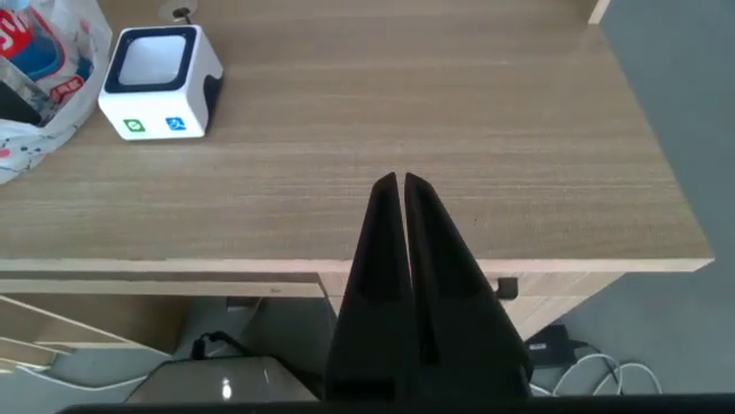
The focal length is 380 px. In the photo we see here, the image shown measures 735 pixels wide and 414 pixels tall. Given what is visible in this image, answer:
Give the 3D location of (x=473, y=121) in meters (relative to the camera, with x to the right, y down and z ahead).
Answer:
(0.125, -0.099, 0.437)

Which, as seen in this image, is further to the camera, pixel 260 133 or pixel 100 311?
pixel 100 311

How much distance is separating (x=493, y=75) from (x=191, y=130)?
1.220 feet

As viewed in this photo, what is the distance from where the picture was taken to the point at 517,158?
412 mm

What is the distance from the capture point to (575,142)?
0.424m

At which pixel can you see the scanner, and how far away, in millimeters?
(160, 82), 384 millimeters

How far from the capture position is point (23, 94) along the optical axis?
0.422 metres

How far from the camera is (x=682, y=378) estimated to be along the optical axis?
0.950m

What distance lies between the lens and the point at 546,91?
465 millimetres

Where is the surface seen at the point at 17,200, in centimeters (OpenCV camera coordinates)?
(-34.8, -0.6, 37.1)

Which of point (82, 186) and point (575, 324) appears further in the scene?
point (575, 324)

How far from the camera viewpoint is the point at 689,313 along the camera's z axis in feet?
3.387

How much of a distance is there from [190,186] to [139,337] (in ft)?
2.314

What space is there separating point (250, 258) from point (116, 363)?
0.824 meters

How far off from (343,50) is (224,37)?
0.172 metres

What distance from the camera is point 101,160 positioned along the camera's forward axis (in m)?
0.398

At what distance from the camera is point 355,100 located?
0.453 m

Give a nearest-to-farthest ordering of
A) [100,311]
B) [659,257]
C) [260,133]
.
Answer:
[659,257], [260,133], [100,311]
